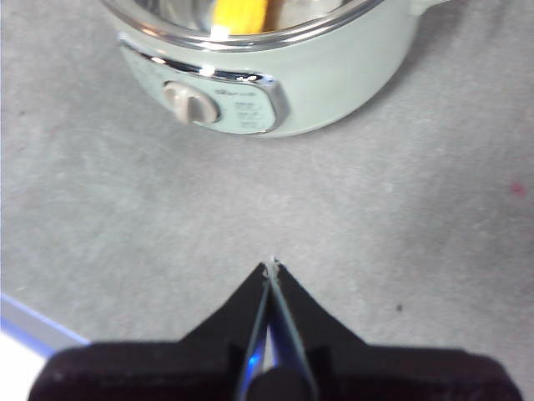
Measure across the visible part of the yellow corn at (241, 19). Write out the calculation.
True size ≈ 3.9 cm
Endpoints: (212, 19), (264, 19)
Size in pixels = 264 - 212 = 52 px
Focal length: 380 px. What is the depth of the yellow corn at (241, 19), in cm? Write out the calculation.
Distance = focal length · true size / size in pixels = 380 · 3.9 / 52 = 28.5 cm
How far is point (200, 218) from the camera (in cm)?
32.8
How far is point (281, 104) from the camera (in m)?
0.25
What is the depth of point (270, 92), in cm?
23.4
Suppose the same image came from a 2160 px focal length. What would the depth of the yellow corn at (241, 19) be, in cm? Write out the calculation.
Distance = focal length · true size / size in pixels = 2160 · 3.9 / 52 = 162.0 cm
